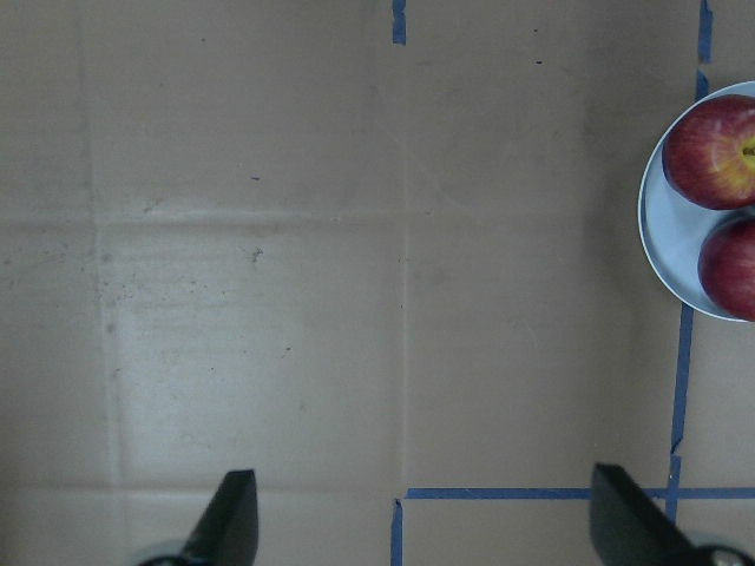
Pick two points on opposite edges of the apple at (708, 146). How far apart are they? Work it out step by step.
Physical size: about 7.4 cm
Endpoints: (708, 99), (708, 208)
Size in pixels = 208 - 99 = 109 px
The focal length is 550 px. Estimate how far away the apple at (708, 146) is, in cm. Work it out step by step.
Depth = focal length * physical size / size in pixels = 550 * 7.4 / 109 = 37.3 cm
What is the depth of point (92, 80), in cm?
42.7
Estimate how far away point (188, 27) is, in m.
0.420
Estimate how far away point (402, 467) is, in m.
0.470
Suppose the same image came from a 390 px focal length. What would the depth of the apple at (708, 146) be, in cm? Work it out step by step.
Depth = focal length * physical size / size in pixels = 390 * 7.4 / 109 = 26.5 cm
